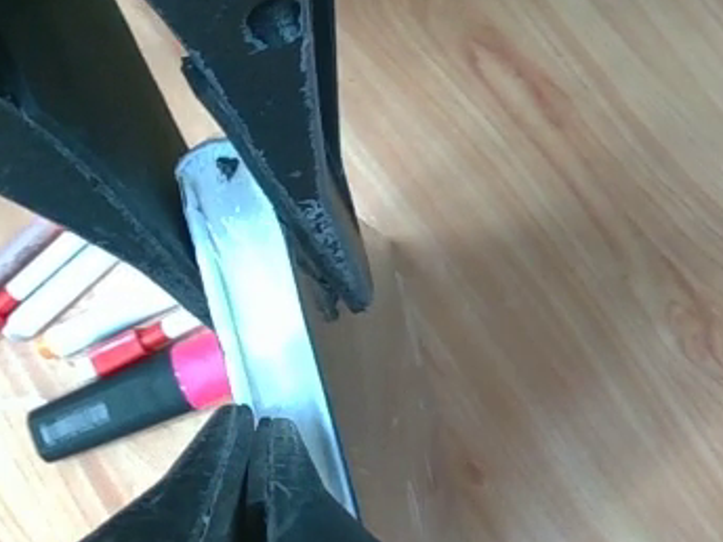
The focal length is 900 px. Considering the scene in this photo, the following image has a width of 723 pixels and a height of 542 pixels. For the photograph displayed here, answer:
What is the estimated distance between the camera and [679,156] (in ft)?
1.15

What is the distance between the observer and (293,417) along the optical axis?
0.487 feet

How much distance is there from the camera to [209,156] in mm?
149

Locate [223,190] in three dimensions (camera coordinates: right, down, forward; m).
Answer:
(-0.023, -0.013, 0.148)

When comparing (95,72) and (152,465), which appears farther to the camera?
(152,465)

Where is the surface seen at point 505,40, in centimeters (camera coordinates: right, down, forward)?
(5.5, -8.9, 36.2)

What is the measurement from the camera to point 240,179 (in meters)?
0.15

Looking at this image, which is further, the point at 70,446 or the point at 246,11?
the point at 70,446

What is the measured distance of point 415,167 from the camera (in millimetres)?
365

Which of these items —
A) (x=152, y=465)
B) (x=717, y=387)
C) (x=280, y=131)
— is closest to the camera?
(x=280, y=131)

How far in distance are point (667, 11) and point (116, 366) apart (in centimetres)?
25.7

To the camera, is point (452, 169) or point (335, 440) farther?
point (452, 169)

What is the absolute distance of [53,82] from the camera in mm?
121

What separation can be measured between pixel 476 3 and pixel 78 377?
0.23 metres

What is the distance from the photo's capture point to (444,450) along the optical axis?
1.177ft

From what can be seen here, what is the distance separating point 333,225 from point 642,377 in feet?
0.76

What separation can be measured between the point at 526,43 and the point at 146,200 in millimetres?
255

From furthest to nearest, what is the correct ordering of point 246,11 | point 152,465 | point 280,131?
point 152,465, point 280,131, point 246,11

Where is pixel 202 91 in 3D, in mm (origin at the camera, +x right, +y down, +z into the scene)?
(-22, -24, 122)

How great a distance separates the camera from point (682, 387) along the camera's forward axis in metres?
0.35

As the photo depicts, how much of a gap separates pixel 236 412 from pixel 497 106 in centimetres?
25.1

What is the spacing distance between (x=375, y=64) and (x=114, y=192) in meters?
0.25

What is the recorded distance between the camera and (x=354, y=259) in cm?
16.3
